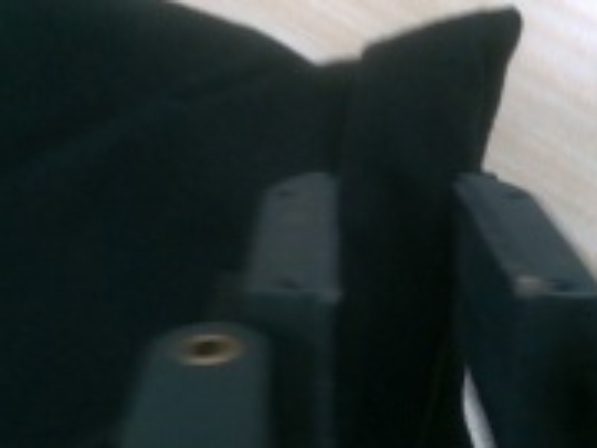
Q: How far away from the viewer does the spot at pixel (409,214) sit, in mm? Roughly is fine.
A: ~117 millimetres
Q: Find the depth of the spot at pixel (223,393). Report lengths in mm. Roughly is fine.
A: ~63 millimetres
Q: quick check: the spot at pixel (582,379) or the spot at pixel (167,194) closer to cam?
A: The spot at pixel (582,379)
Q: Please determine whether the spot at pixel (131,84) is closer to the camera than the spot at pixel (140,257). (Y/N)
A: N
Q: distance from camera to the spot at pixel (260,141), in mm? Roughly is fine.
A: ~156 millimetres
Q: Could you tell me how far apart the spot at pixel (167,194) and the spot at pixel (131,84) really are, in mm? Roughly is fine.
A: ~33 millimetres
